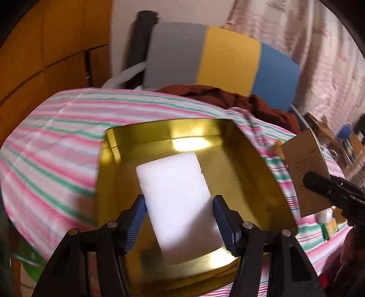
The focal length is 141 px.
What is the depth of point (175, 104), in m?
0.402
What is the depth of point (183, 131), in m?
0.291
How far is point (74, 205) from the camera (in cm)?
18.0
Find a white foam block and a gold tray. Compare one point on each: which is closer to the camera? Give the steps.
White foam block: pixel (176, 200), depth ~ 11.0 cm
Gold tray: pixel (239, 159), depth ~ 28.8 cm
Comparison: 11.0 < 28.8
Answer: white foam block
